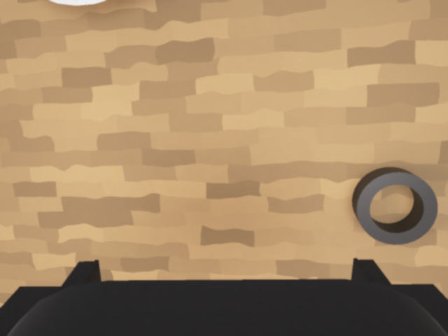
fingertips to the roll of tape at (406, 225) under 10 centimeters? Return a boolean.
False
